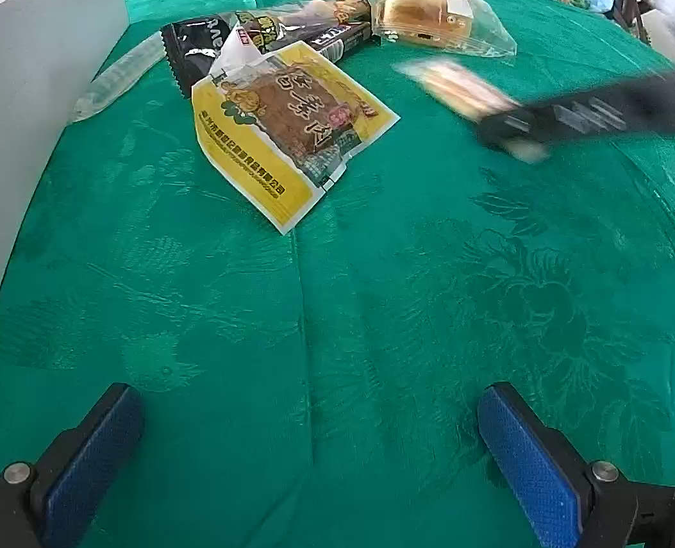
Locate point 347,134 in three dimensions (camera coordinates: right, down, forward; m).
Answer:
(0.005, -0.064, 0.176)

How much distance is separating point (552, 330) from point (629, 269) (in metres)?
0.065

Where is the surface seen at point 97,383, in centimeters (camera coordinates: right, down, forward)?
(-7.8, 3.6, 10.9)

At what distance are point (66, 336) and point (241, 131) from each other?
0.105 m

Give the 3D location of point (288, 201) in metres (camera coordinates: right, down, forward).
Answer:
(-0.019, -0.028, 0.151)

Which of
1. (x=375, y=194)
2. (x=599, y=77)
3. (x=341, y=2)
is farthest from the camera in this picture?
(x=599, y=77)

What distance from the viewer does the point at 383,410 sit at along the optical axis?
111mm

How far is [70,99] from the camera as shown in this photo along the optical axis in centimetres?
20.3

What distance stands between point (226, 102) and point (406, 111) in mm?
106

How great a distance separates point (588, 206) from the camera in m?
0.171

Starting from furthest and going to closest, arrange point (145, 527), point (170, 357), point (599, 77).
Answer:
point (599, 77), point (170, 357), point (145, 527)

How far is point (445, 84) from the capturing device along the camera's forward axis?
0.668 ft

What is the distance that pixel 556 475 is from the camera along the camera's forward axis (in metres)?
0.066

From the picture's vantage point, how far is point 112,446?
0.083 metres

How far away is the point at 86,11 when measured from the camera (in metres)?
0.212

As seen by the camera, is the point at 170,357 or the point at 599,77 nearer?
the point at 170,357

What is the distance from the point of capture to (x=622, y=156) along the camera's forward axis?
0.675ft

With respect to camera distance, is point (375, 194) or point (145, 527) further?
point (375, 194)

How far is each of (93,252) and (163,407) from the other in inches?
3.00

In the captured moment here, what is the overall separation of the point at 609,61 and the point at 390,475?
19.69 inches

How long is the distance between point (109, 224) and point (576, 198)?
22.4cm

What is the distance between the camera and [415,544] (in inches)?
3.45

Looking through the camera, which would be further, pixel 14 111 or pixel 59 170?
pixel 59 170
